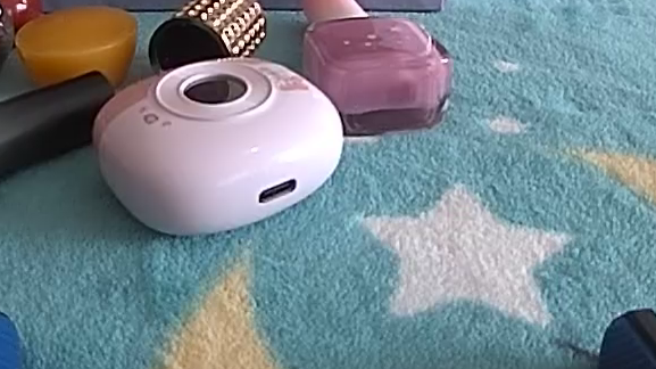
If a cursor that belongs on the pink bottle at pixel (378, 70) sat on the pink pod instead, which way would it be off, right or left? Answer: left
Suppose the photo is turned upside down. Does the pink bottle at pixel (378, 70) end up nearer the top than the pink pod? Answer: no
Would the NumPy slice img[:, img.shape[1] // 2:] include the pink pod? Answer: no
